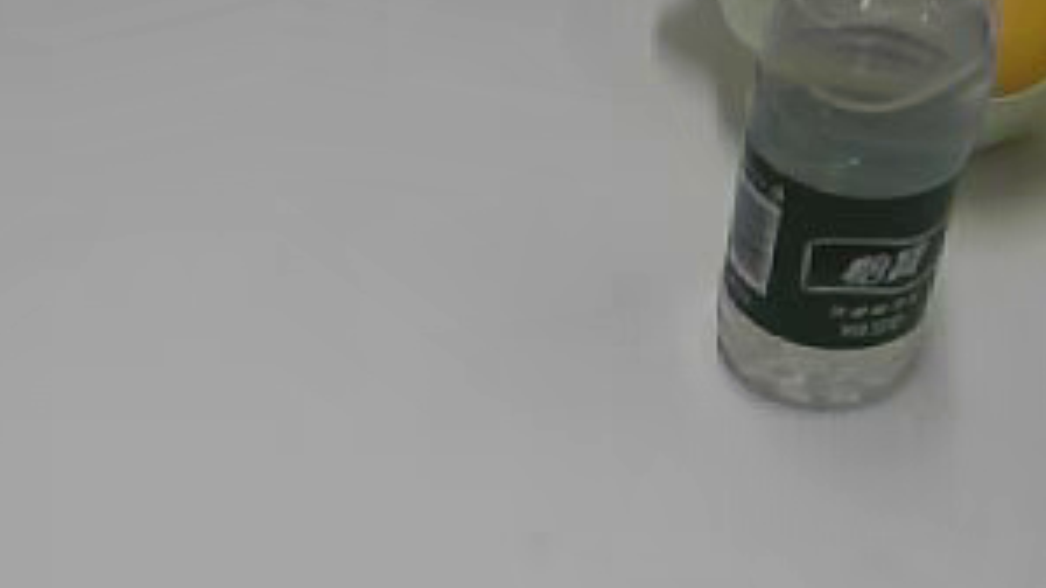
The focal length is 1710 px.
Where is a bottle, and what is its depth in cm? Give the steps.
Position in the image: (876, 61)
Edges: (765, 49), (986, 104)
Span in pixels = √((986 − 765)² + (104 − 49)²) = 228 px
Physical span ≈ 5.7 cm
Depth = focal length × physical span ÷ span in pixels = 1710 × 5.7 ÷ 228 = 42.8 cm
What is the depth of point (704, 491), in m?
0.470
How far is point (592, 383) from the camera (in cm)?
49.9
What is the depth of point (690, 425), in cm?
48.8
